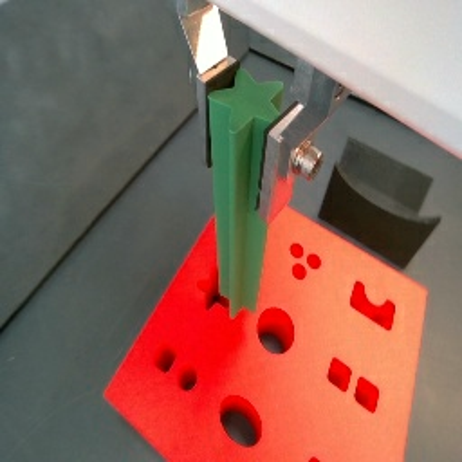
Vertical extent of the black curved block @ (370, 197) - 6.3 cm
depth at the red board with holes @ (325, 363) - 25.2 cm
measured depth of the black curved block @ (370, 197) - 40.0 cm
